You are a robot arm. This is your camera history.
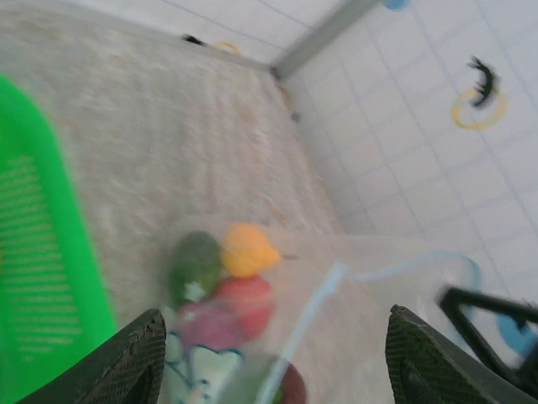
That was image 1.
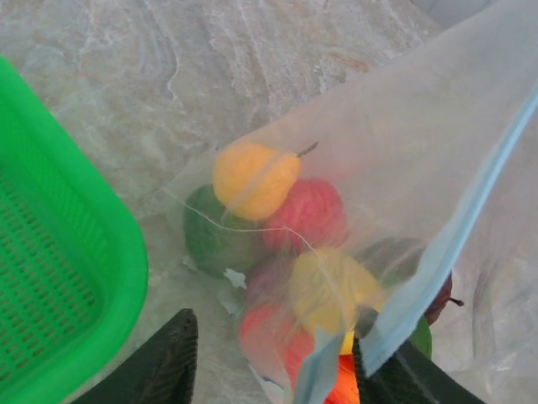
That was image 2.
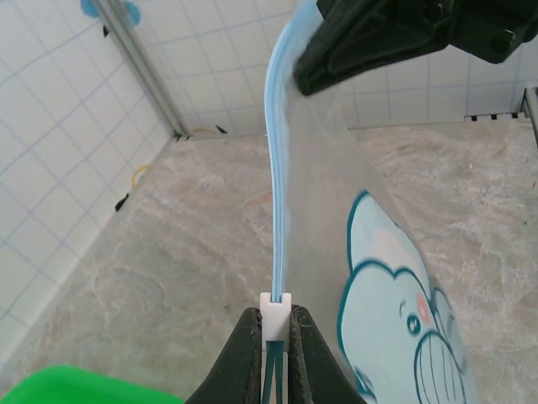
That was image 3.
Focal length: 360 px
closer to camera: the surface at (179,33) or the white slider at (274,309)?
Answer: the white slider at (274,309)
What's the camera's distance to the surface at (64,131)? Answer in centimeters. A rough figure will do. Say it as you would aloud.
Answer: sixty-five centimetres
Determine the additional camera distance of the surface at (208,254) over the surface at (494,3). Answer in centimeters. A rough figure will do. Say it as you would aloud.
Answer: forty-two centimetres
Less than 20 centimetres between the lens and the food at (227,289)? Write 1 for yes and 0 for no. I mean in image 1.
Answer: 0
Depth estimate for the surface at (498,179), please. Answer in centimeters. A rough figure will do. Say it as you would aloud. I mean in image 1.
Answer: sixty centimetres
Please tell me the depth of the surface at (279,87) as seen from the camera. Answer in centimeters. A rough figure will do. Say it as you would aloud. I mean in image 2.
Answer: forty-one centimetres
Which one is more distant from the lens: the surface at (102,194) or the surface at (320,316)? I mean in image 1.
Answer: the surface at (320,316)
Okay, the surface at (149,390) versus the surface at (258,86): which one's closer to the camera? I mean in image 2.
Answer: the surface at (149,390)
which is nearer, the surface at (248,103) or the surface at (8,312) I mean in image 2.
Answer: the surface at (8,312)
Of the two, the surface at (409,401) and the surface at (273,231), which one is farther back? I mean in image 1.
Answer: the surface at (273,231)
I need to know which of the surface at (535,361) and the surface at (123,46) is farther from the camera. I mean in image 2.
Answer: the surface at (123,46)
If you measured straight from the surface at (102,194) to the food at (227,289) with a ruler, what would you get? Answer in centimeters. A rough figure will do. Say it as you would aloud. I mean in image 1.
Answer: sixteen centimetres
